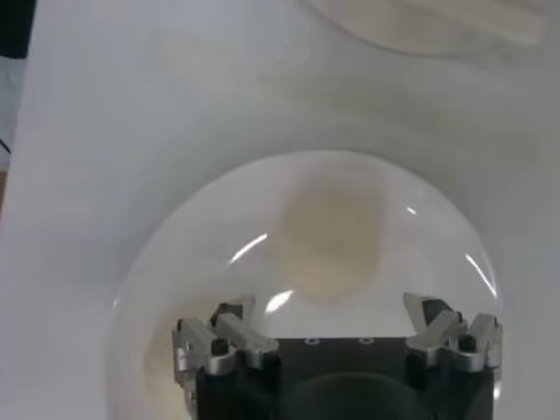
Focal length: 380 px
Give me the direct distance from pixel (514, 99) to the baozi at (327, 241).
214 millimetres
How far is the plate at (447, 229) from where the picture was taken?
300 millimetres
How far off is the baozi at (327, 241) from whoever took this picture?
297 millimetres
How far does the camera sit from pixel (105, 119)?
283 millimetres
